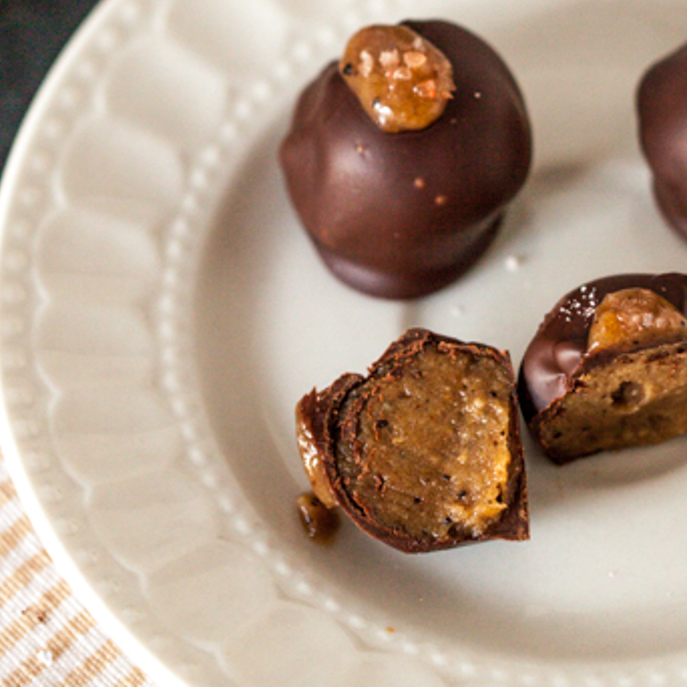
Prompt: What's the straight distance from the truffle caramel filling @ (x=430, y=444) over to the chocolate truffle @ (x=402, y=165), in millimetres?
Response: The truffle caramel filling @ (x=430, y=444) and the chocolate truffle @ (x=402, y=165) sit about 36 millimetres from each other.

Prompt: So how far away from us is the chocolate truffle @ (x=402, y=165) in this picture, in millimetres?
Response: Looking through the camera, the chocolate truffle @ (x=402, y=165) is about 352 millimetres away.

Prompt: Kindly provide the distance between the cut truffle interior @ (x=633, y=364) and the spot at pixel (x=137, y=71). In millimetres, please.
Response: The cut truffle interior @ (x=633, y=364) and the spot at pixel (x=137, y=71) are 83 millimetres apart.

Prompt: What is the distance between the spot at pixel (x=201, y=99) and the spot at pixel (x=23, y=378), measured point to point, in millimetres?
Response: The estimated distance from the spot at pixel (x=23, y=378) to the spot at pixel (x=201, y=99) is 51 millimetres.

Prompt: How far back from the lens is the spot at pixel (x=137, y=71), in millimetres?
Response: The camera is separated from the spot at pixel (x=137, y=71) by 384 millimetres.

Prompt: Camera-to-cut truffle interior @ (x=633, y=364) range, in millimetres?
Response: The range from the camera to the cut truffle interior @ (x=633, y=364) is 345 millimetres.

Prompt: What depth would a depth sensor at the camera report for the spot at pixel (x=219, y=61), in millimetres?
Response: Looking through the camera, the spot at pixel (x=219, y=61) is about 389 millimetres away.

